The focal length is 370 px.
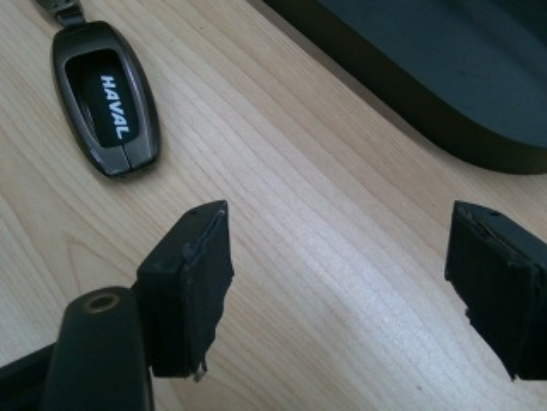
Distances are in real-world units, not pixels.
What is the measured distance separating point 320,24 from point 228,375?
0.600ft

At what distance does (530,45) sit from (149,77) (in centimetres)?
23.3

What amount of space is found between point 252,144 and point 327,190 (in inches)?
1.82

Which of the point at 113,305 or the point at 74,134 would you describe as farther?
the point at 74,134

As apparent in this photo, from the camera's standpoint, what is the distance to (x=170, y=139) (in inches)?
7.75

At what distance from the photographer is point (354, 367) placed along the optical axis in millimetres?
160

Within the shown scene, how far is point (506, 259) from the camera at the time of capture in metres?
0.071

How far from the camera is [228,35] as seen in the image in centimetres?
22.1

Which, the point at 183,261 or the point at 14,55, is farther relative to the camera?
the point at 14,55

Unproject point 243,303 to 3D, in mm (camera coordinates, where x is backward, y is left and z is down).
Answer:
(-169, 13, 44)

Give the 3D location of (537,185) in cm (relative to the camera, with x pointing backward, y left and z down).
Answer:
(-18.9, -14.3, -1.1)

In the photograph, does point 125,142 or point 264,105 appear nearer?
point 125,142

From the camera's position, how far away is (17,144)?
0.195 meters

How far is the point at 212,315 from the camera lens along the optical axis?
0.274ft

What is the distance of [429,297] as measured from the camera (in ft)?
0.557

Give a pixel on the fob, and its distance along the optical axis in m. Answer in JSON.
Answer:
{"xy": [106, 107], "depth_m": 0.186}

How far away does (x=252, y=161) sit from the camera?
19.3 centimetres

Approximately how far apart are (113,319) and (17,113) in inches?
7.25
